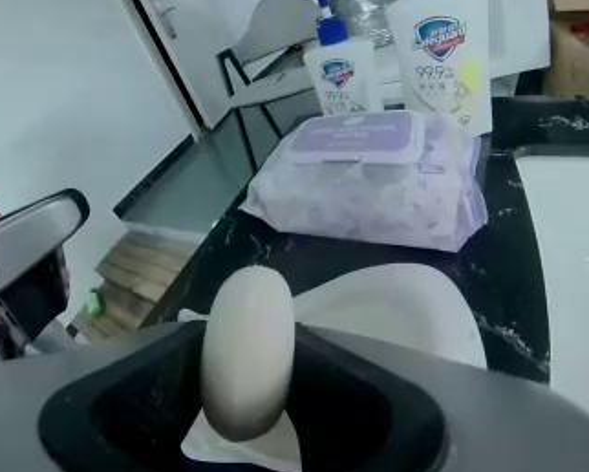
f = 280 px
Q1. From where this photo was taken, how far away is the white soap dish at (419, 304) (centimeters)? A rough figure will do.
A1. 10cm

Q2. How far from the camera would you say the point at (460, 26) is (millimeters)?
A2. 183mm

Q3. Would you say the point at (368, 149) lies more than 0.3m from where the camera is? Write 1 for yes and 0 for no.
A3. 0

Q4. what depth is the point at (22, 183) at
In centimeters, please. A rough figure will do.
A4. 103cm

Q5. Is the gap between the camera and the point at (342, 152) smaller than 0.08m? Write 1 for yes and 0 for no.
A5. 0

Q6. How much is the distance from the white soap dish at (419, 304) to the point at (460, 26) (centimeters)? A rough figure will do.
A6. 23cm

